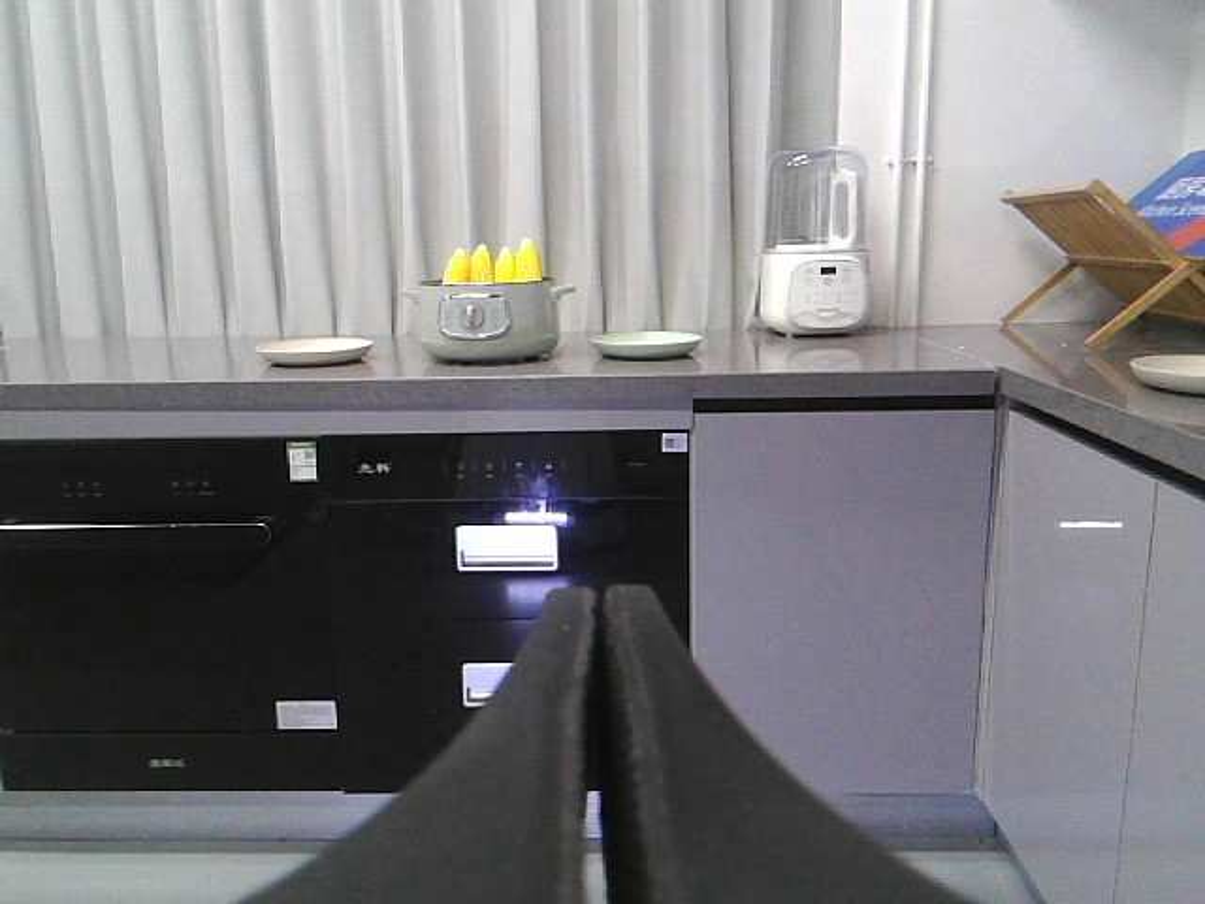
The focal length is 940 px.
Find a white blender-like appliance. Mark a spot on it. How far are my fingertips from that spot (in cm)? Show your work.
Where the fingertips would meet: at (603, 657), depth: about 12.0 cm
White blender-like appliance: at (814, 255), depth: about 178.7 cm
Ahead = object depth - fingertip depth = 178.7 - 12.0 = 166.7 cm
Right of the fingertips: about 40.1 cm
Down from the fingertips: about -34.8 cm
Straight-line distance = sqrt(ahead^2 + right^2 + down^2) = sqrt(166.7^2 + 40.1^2 + (-34.8)^2) = 175.0 cm
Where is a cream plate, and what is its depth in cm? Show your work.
Position in the image: (654, 343)
Opposite edges: (595, 345), (697, 345)
Size in the image = 697 - 595 = 102 px
Physical size: about 17.2 cm
Distance = focal length * physical size / size in the image = 940 * 17.2 / 102 = 158.5 cm
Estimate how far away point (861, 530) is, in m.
1.464
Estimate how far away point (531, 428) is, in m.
1.447
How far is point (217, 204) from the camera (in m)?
2.044
